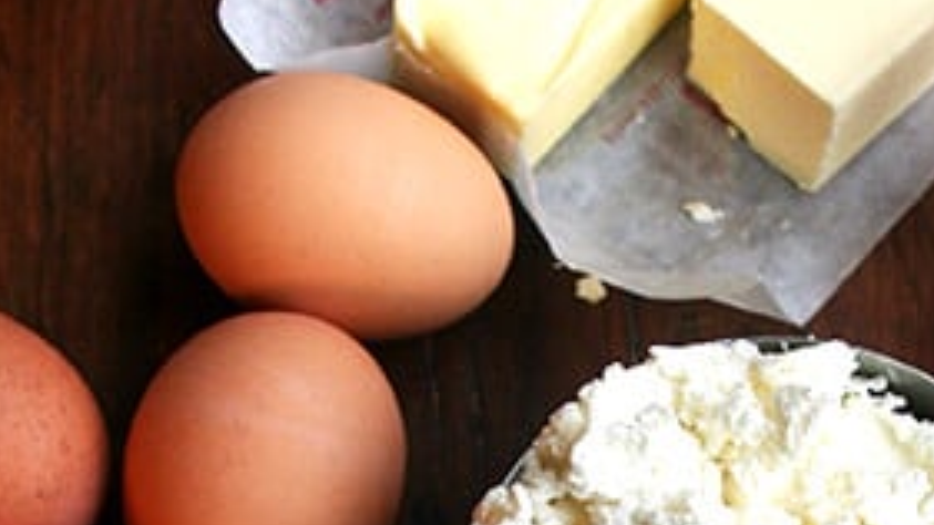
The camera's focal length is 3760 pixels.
how far between the brown egg at pixel 344,204 and the surface at 839,230
In metres, please. A rough figure will do. Number only. Answer: 0.10
What's the z-distance of the brown egg at pixel 344,204 from the camera, in metres? A rough figure will do. Number only. Answer: 0.61
What's the distance between the surface at 363,466 and the surface at 197,473, in metres? A rough figure will do. Number only. Answer: 0.03
